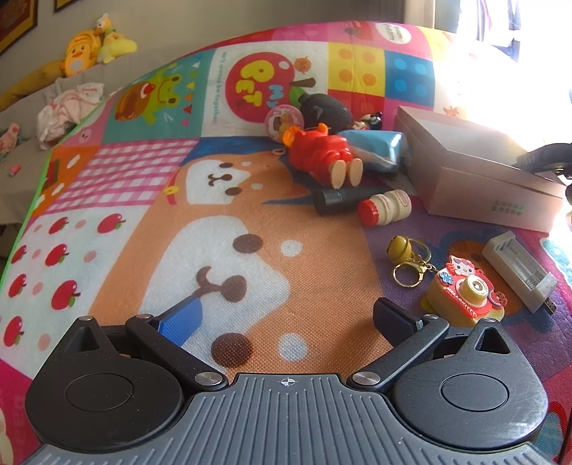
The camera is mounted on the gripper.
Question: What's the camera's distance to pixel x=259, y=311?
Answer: 15.4 cm

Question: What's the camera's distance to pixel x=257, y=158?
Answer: 32.0 cm

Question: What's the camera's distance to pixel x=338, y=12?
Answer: 88.4 cm

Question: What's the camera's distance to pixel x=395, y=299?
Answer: 16.0 cm

